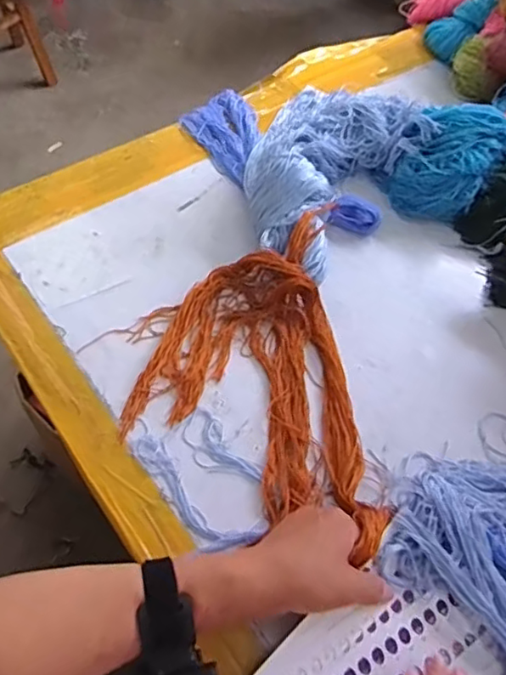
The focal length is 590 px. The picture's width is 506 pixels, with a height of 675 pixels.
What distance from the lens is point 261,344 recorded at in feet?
1.994

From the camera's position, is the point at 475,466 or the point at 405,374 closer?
the point at 475,466

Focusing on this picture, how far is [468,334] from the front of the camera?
0.659 meters

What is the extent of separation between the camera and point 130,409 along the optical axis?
0.554m

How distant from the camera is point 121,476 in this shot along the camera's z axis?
20.52 inches

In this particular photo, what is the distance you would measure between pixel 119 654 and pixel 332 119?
63.2 centimetres

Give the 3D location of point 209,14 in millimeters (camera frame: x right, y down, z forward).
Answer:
(-158, -1167, 2082)

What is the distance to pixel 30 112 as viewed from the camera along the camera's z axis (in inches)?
67.04

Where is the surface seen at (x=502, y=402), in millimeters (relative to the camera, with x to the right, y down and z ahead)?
(248, 64, 615)

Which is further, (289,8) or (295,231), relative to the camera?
(289,8)

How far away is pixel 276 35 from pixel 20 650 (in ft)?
6.978

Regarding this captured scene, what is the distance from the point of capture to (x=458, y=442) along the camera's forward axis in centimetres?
58.4

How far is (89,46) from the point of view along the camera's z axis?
1954 mm

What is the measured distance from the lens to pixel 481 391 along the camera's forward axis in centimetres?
61.9

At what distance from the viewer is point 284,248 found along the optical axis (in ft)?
2.044

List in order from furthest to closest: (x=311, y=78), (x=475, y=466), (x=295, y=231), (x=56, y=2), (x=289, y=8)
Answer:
1. (x=289, y=8)
2. (x=56, y=2)
3. (x=311, y=78)
4. (x=295, y=231)
5. (x=475, y=466)

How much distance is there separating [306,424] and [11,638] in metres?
0.306

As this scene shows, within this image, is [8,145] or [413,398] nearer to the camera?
[413,398]

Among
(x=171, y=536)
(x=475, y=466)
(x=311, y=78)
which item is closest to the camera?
(x=171, y=536)

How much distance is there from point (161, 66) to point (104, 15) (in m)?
0.346

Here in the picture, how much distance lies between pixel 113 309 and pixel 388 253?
13.00 inches

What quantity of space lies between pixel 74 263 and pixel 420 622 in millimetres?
472

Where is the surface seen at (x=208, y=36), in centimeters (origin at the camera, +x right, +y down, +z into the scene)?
(-15.6, -105.3, 201.9)
